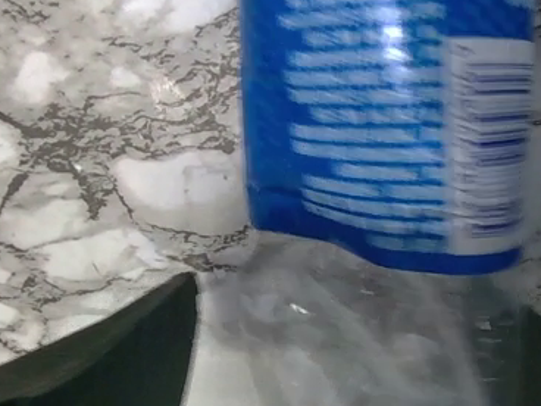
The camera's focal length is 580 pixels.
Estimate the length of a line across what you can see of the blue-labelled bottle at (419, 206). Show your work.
Actual size ≈ 4.9 cm
Endpoints: (250, 204), (521, 208)
Apparent size = √((521 - 250)² + (208 - 204)²) = 271 px
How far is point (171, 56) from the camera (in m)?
0.146
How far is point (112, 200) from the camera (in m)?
0.156
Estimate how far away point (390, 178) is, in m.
0.089
